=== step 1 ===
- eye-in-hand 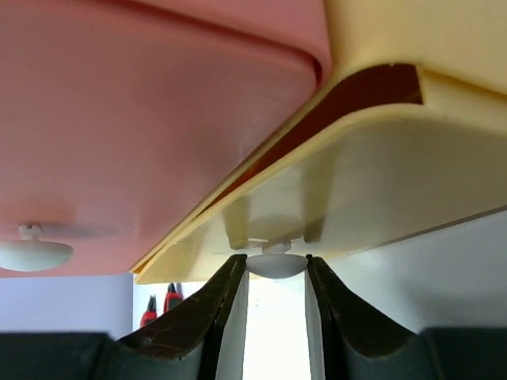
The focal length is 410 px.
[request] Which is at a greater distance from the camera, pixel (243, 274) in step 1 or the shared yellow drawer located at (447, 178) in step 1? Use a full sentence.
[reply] Comparing the shared yellow drawer located at (447, 178) in step 1 and pixel (243, 274) in step 1, the more distant object is pixel (243, 274) in step 1.
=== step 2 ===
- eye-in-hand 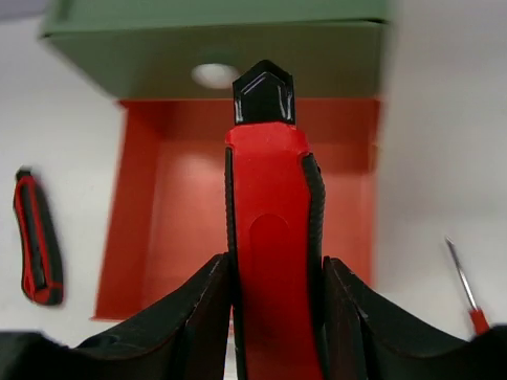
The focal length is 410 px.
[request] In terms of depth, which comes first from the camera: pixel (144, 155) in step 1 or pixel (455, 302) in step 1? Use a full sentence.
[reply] For pixel (144, 155) in step 1 versus pixel (455, 302) in step 1, closer to the camera is pixel (144, 155) in step 1.
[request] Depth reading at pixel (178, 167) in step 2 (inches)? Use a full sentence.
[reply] The distance between the lens and pixel (178, 167) in step 2 is 13.7 in.
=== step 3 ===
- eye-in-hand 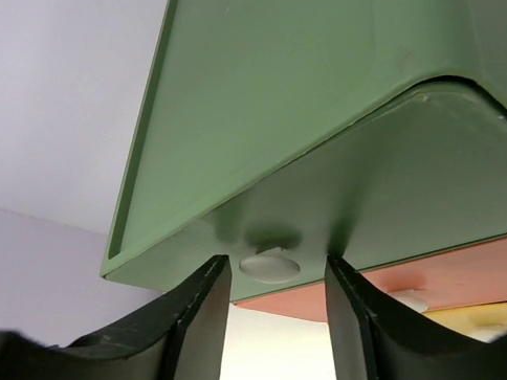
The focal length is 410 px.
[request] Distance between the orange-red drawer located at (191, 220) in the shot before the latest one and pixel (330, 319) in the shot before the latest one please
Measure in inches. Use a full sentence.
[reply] Going straight from the orange-red drawer located at (191, 220) in the shot before the latest one to pixel (330, 319) in the shot before the latest one covers 9.2 in.
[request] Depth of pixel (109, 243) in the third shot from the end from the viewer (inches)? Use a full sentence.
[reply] Along the camera's viewing axis, pixel (109, 243) in the third shot from the end is 5.0 in out.
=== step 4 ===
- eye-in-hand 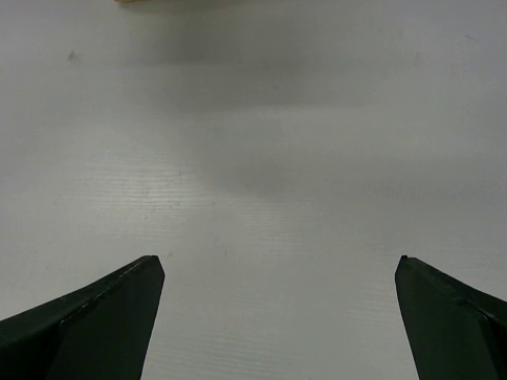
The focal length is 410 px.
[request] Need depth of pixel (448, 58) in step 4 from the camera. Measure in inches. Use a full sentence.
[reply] Pixel (448, 58) in step 4 is at a depth of 15.6 in.
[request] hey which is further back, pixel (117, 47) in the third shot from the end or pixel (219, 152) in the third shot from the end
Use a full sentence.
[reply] Between pixel (117, 47) in the third shot from the end and pixel (219, 152) in the third shot from the end, the greater distance from the camera belongs to pixel (219, 152) in the third shot from the end.
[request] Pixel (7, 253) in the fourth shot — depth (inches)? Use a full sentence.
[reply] Pixel (7, 253) in the fourth shot has a depth from the camera of 16.8 in.
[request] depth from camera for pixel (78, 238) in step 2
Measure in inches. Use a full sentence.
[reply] The scene depth at pixel (78, 238) in step 2 is 17.4 in.
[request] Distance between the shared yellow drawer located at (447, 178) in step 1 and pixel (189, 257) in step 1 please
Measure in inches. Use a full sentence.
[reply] The Euclidean distance from the shared yellow drawer located at (447, 178) in step 1 to pixel (189, 257) in step 1 measures 3.8 in.
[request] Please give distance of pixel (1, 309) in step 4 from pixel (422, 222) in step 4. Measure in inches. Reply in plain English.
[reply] Straight-line distance, pixel (1, 309) in step 4 to pixel (422, 222) in step 4: 16.0 in.
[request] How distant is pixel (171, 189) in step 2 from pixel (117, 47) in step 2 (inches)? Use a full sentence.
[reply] From pixel (117, 47) in step 2 to pixel (171, 189) in step 2 it is 5.6 in.
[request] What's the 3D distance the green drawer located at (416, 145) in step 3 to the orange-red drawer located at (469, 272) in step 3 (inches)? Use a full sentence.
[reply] The real-world distance between the green drawer located at (416, 145) in step 3 and the orange-red drawer located at (469, 272) in step 3 is approximately 3.4 in.
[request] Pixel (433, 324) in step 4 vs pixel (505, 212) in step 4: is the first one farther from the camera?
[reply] no
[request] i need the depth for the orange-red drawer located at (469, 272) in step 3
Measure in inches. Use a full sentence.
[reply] The depth of the orange-red drawer located at (469, 272) in step 3 is 5.5 in.
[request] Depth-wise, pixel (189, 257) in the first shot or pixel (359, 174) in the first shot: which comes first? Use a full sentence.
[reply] Between pixel (189, 257) in the first shot and pixel (359, 174) in the first shot, the one closer to the camera is pixel (359, 174) in the first shot.
